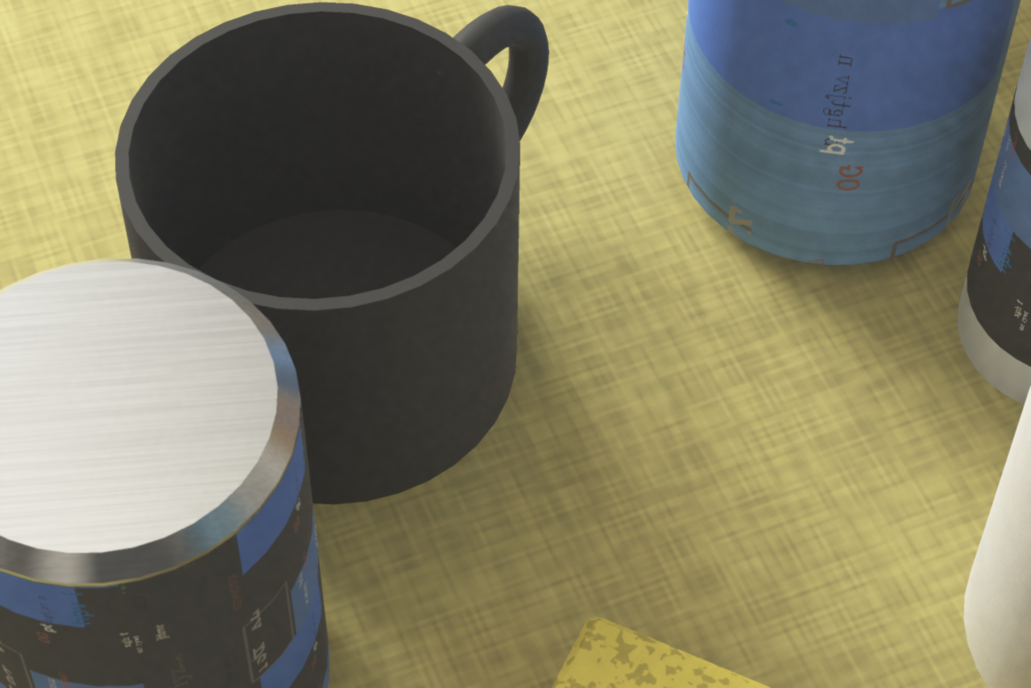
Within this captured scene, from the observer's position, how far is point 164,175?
554mm

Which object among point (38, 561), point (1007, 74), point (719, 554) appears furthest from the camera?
point (1007, 74)

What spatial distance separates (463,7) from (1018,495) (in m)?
0.239

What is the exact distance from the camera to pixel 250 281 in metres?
0.592

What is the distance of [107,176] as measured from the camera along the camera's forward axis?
616 mm

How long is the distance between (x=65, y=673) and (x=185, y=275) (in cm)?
8.0

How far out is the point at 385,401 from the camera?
1.732ft

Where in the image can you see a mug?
[349,206]

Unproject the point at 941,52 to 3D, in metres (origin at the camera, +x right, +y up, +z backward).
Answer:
(0.096, 0.066, -0.535)

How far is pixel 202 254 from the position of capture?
59.1 centimetres

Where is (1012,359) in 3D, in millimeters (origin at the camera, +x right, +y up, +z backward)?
(119, -4, -567)

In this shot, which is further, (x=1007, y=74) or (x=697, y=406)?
(x=1007, y=74)

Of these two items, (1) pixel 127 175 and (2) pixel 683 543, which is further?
(2) pixel 683 543

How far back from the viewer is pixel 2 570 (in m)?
0.425

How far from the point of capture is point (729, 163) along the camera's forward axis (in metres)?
0.581

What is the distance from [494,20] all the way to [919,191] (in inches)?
4.41

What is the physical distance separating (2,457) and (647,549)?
17.4cm

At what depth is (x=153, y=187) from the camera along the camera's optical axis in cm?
54.9
